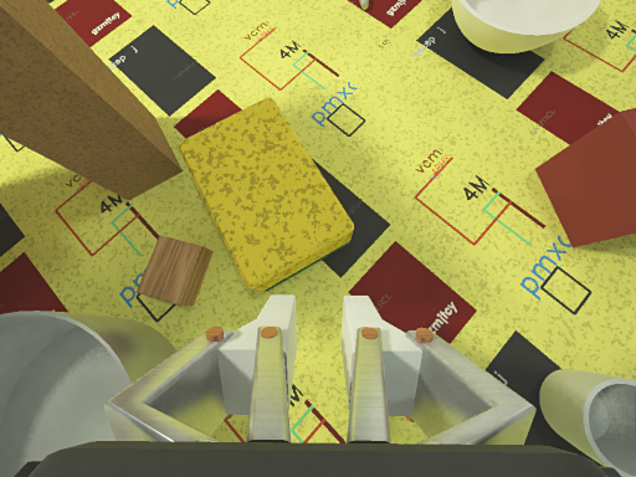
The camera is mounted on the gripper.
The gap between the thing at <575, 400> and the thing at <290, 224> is 120 mm.
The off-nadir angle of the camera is 14 deg.
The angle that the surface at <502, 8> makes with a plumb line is 90 deg.
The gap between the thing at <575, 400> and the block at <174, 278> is 188 mm.
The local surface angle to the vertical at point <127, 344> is 5 deg.
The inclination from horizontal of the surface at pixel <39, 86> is 90 deg.
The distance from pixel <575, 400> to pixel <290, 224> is 148 mm.
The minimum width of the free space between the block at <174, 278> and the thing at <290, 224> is 15 mm.
